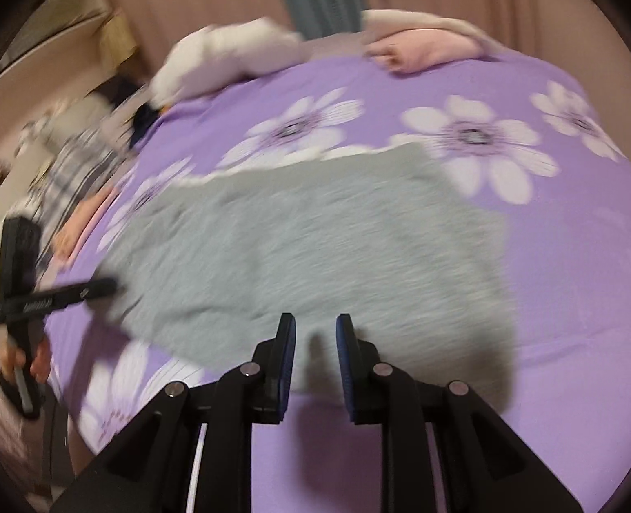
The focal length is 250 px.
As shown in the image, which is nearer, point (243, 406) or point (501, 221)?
point (243, 406)

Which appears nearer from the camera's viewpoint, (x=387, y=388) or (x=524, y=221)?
(x=387, y=388)

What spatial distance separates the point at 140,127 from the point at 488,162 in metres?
0.968

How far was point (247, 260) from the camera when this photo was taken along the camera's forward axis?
220 millimetres

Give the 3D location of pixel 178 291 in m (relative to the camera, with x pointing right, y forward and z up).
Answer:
(-0.134, 0.217, -0.034)

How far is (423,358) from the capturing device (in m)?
0.128

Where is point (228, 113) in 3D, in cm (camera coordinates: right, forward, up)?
(-21.5, 51.8, 35.3)

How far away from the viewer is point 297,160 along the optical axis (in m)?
0.284

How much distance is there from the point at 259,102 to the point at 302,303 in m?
0.512

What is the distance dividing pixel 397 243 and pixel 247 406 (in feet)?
0.510

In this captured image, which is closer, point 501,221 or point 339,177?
point 501,221

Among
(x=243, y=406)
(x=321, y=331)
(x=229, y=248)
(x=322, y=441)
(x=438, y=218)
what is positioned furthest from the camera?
(x=229, y=248)

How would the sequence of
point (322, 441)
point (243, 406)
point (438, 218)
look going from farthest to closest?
1. point (438, 218)
2. point (322, 441)
3. point (243, 406)

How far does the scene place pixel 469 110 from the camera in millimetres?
287

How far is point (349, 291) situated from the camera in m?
0.172

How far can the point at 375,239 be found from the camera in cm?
19.2

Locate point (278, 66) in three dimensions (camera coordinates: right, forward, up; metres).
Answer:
(-0.086, 0.460, 0.447)

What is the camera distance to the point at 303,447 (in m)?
0.119

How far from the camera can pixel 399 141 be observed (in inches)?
10.95

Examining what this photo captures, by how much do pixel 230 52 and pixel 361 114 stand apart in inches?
14.20

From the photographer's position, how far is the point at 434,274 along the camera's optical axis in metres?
0.157

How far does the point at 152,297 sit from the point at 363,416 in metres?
0.243

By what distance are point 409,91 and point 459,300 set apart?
381mm
